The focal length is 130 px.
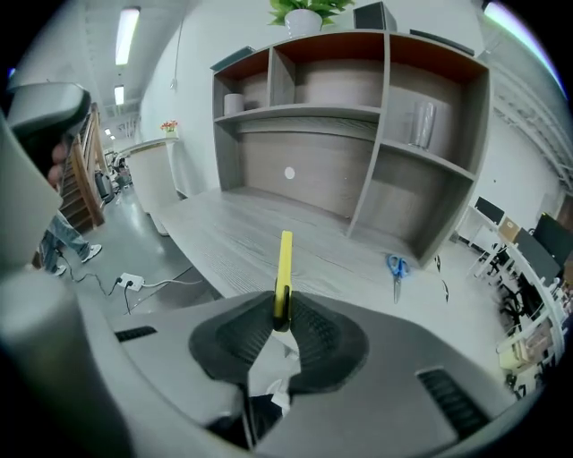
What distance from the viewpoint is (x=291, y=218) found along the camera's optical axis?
45.1 centimetres

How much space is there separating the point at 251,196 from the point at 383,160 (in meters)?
0.527

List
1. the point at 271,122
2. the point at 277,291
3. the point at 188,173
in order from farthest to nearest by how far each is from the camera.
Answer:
1. the point at 188,173
2. the point at 271,122
3. the point at 277,291

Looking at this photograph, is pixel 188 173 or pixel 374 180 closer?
pixel 374 180

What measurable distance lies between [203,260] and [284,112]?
1.543 feet

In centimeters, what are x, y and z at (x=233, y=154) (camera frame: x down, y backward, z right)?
(-35.5, -59.8, -25.3)

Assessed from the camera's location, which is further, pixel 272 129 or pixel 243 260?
pixel 272 129

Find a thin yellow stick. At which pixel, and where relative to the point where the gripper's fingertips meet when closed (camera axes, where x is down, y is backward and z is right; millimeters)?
(283, 268), offset (-11, -21, 6)

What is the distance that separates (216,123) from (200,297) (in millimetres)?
1077

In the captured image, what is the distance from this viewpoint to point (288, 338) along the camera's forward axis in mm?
166

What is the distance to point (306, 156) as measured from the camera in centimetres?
46.9

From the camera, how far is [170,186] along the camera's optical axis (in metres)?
0.877

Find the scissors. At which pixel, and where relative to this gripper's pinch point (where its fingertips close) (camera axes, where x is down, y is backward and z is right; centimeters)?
[395, 268], offset (5.4, -16.5, 28.3)

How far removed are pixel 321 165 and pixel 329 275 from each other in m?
0.375

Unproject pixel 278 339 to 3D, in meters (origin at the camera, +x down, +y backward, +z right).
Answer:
(0.169, -0.165, -0.008)

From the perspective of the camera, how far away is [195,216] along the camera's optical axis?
0.434m

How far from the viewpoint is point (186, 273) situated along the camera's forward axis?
2.294ft

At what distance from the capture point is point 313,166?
1.550 ft

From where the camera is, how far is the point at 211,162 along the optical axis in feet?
2.743
